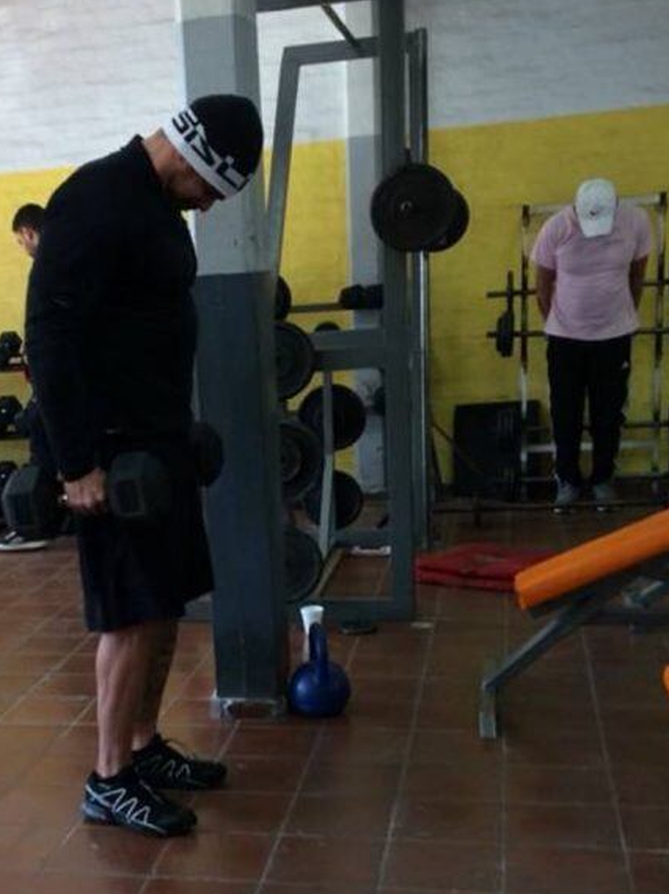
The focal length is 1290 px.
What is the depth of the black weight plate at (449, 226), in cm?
397.8
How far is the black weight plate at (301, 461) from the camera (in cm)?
419.9
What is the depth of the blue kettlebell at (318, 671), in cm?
318.9
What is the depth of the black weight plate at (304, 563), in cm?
391.4
